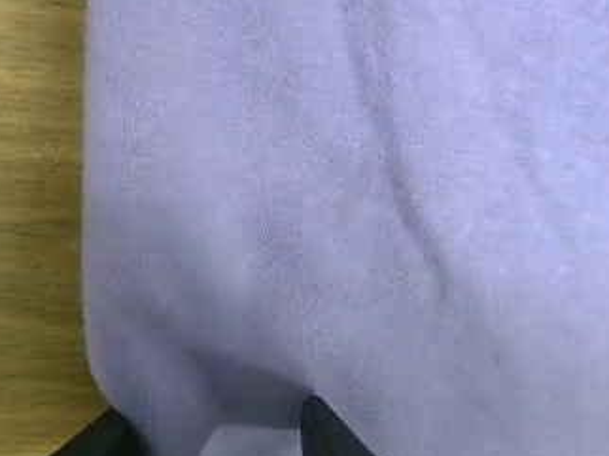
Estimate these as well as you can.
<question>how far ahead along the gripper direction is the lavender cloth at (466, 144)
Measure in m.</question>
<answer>0.026 metres.</answer>
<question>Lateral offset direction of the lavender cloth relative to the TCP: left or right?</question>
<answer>Right.</answer>
